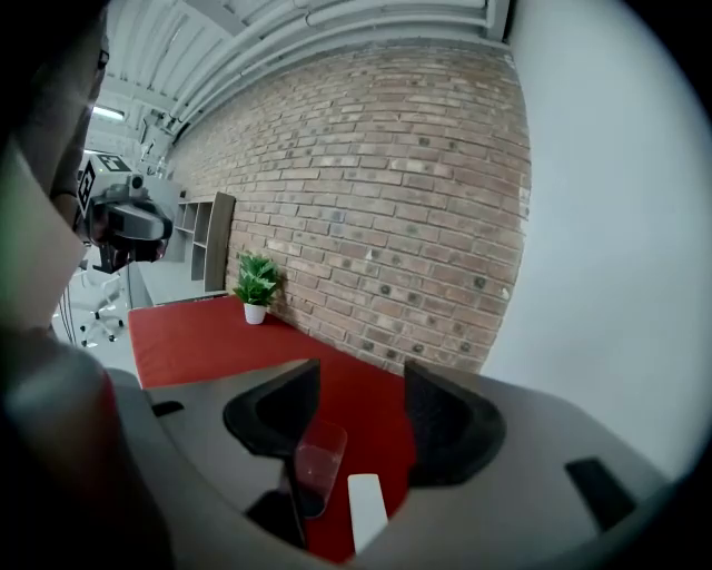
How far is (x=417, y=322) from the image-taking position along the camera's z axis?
0.584 m

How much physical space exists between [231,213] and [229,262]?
0.315 metres

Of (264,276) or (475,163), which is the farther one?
(264,276)

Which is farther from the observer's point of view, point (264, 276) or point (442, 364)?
point (264, 276)

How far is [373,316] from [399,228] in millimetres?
344

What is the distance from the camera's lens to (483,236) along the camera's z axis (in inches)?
19.07

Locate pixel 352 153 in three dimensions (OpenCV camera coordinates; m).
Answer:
(-0.041, -0.534, 0.600)

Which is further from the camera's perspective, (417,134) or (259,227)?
(259,227)

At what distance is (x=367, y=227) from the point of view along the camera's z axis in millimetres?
613

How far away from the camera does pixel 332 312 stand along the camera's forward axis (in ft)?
2.280

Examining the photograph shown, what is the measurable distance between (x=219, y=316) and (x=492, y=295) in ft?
3.620

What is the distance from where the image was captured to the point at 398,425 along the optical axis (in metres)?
0.358

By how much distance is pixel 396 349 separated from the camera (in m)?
0.618

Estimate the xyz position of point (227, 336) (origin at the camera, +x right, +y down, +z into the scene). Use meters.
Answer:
(-0.506, 0.212, 0.513)

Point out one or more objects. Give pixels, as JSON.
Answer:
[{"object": "red bench", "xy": [200, 333]}, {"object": "clear holder", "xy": [316, 457]}]

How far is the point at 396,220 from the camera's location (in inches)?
22.66

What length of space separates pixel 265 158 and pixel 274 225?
44.3cm

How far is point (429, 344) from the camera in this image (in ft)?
1.889
